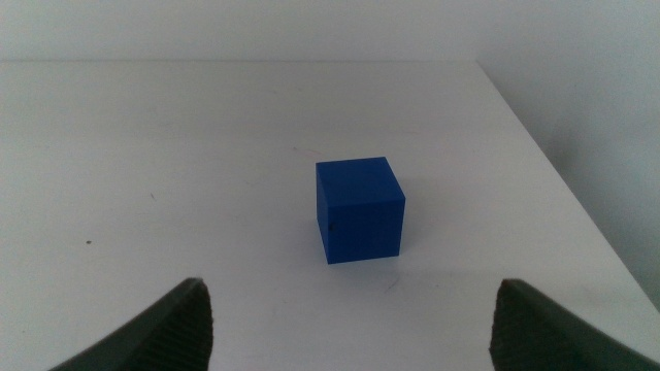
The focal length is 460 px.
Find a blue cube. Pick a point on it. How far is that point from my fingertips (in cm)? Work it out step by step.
Where the fingertips would meet: pixel (351, 313), depth: about 11.9 cm
Blue cube: pixel (358, 209), depth: about 28.7 cm
Forward = object depth - fingertip depth = 28.7 - 11.9 = 16.8 cm
Right of the fingertips: about 1.4 cm
Down from the fingertips: about -1.9 cm
Straight-line distance = sqrt(forward^2 + right^2 + down^2) = sqrt(16.8^2 + 1.4^2 + (-1.9)^2) = 17.0 cm
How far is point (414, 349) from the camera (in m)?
0.257
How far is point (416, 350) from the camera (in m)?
0.256
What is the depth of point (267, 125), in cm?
47.7
